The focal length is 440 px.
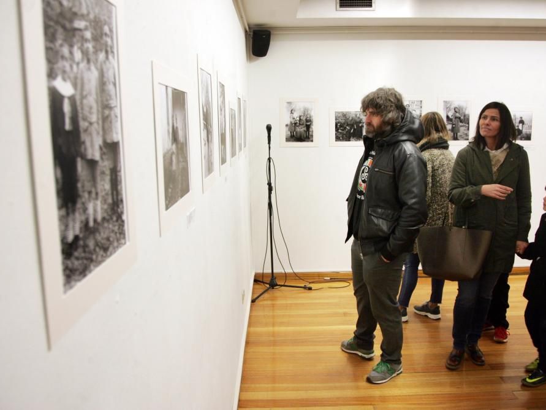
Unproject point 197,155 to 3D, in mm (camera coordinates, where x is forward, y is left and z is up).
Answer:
(1515, 260, 169)

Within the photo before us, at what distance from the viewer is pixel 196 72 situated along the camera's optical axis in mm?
1550

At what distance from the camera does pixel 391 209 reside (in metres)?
2.64

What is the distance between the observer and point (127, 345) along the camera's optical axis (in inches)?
31.1

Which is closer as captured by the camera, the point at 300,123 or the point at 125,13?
the point at 125,13

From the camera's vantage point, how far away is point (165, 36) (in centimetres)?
110

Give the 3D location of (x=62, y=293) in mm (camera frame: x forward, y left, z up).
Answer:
(529, 250, -105)

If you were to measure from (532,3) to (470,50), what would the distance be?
0.70 meters

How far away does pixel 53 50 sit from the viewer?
0.51 metres

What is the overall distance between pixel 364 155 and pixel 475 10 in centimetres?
263

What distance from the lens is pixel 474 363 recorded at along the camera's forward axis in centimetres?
317

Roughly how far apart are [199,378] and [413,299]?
3.40 metres

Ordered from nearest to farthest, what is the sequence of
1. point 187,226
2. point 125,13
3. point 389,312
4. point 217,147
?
1. point 125,13
2. point 187,226
3. point 217,147
4. point 389,312

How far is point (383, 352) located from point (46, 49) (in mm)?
3006

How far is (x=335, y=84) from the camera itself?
493 cm

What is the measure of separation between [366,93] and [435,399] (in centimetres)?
325

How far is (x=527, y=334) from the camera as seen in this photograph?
362 cm

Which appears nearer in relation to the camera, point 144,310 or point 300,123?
point 144,310

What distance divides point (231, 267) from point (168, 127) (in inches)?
65.6

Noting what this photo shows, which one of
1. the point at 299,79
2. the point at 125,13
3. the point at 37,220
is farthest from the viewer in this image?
the point at 299,79

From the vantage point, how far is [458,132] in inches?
200

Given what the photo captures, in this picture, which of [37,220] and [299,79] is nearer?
[37,220]

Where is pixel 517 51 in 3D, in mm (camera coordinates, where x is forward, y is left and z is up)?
(4937, -2765, 1729)
